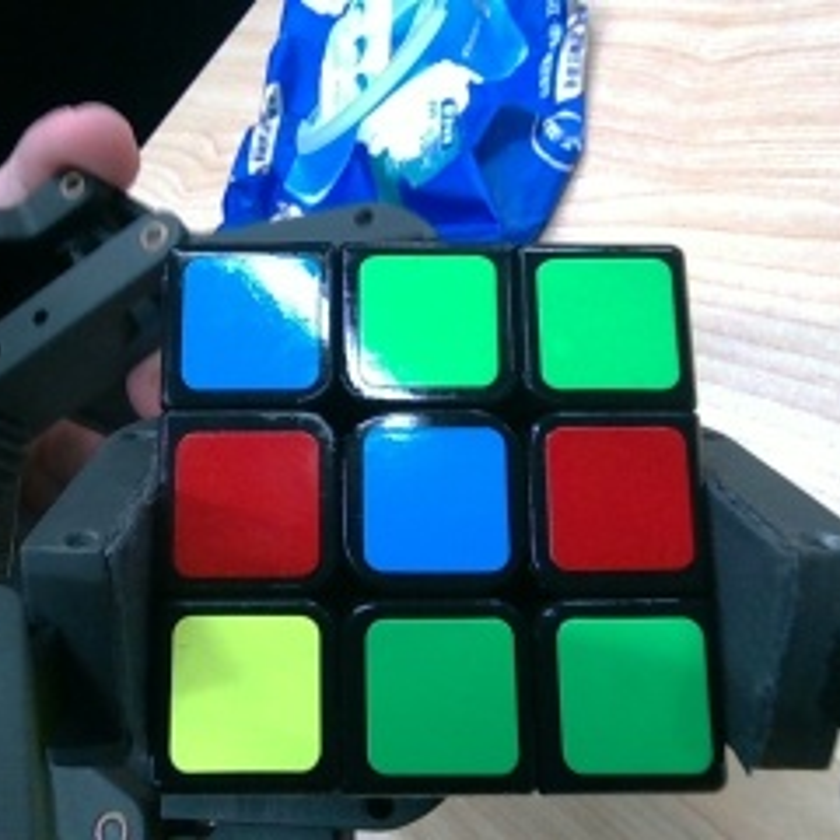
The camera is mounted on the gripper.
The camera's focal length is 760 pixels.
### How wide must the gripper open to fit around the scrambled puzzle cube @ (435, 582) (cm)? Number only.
5.7

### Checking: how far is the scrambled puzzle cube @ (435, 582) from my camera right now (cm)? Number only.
7.9

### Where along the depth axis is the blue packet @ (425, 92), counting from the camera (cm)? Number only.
25.6

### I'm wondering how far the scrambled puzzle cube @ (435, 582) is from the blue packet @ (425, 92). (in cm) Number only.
22.0

